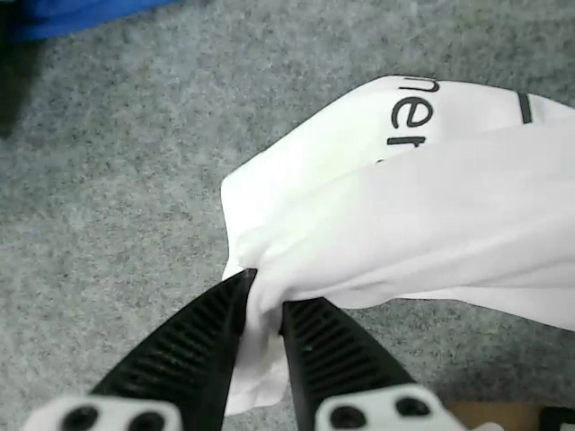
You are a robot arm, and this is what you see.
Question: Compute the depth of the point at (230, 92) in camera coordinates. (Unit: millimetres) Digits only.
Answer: 160

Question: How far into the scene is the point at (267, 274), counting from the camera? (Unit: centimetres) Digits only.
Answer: 12.8

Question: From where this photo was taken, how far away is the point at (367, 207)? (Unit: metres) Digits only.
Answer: 0.129

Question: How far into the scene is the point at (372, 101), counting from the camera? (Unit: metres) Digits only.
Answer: 0.135

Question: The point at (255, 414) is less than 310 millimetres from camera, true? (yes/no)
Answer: Yes.

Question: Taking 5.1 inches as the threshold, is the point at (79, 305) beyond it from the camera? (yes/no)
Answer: Yes.

